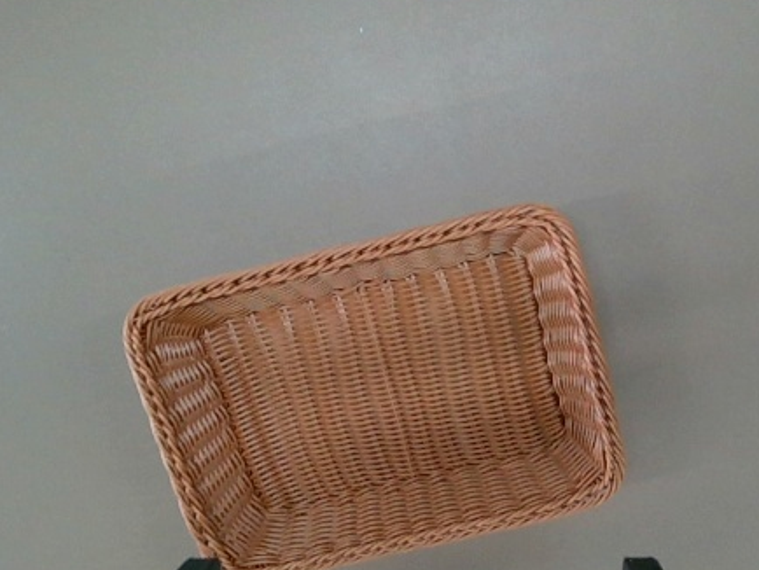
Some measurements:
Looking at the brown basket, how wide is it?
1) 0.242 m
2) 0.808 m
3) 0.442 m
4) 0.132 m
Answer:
1)
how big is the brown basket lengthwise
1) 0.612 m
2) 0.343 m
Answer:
2)
